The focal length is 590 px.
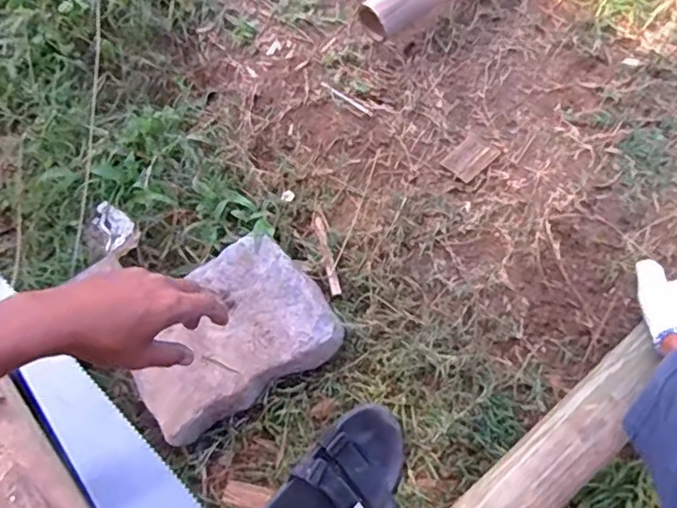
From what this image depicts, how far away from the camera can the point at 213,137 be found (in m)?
0.910

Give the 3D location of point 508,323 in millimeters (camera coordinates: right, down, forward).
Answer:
(211, 86, 729)

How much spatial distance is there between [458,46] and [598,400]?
0.559 metres

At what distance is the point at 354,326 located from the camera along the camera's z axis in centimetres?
76.5

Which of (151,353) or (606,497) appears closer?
(151,353)

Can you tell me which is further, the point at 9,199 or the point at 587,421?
the point at 9,199

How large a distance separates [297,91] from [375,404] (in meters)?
0.480

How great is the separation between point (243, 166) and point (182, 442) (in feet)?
1.318

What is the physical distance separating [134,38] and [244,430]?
2.209ft

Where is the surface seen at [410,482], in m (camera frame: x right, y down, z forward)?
(0.088, 0.279, 0.719)

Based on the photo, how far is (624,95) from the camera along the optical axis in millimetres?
824

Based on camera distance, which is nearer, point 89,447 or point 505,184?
point 505,184

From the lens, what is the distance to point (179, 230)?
0.883 meters

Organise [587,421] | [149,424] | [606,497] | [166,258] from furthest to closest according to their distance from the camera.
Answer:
1. [166,258]
2. [149,424]
3. [606,497]
4. [587,421]

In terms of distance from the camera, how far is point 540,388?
69.6 cm

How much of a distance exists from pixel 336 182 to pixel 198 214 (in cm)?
21.5

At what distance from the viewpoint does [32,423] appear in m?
0.695

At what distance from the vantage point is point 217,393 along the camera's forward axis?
0.726 meters

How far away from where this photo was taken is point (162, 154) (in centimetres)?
90.8

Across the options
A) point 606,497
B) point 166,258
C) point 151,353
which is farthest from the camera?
point 166,258

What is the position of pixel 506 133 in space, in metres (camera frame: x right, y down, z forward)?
(0.234, -0.169, 0.819)

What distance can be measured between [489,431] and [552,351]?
12.4cm

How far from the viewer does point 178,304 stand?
50.4 centimetres
